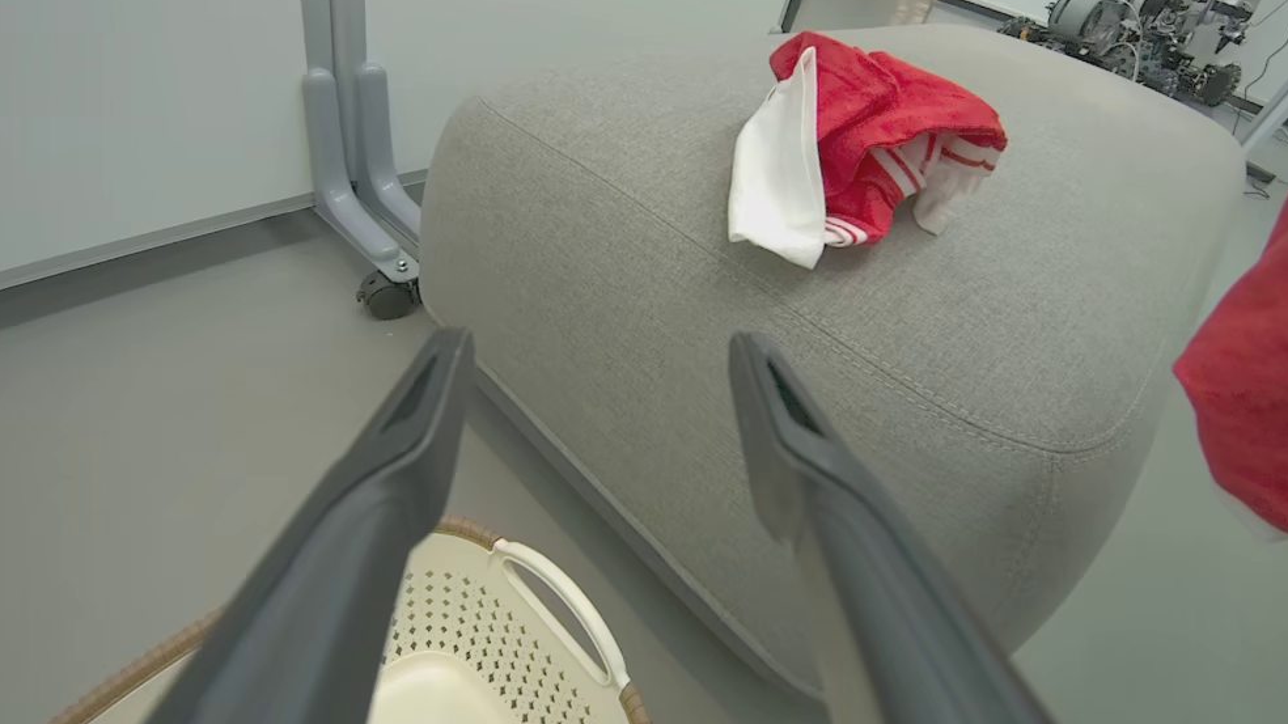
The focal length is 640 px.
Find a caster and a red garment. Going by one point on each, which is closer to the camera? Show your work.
Caster: pixel (392, 299), depth ≈ 76.6 cm
Red garment: pixel (910, 131), depth ≈ 34.2 cm
Depths: 34.2 < 76.6
Closer: red garment
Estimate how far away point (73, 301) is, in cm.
70.6
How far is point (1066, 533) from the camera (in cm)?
31.3
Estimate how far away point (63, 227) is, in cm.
63.8
